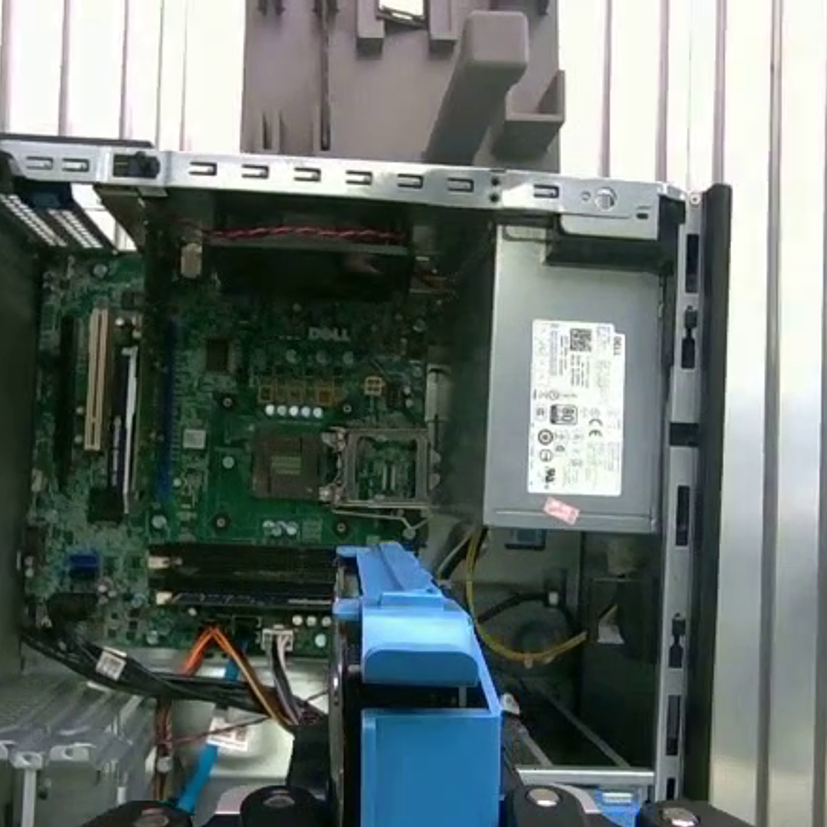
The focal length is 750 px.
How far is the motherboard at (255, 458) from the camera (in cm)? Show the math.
Actual size ≈ 24.5 cm
Endpoints: (34, 441), (431, 472)
Size in pixels = √((431 − 34)² + (472 − 441)²) = 398 px
Distance from the camera = focal length × actual size ÷ size in pixels = 750 × 24.5 ÷ 398 = 46.2 cm
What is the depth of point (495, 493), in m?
0.334
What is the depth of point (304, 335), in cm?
47.3
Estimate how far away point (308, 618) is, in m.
0.458
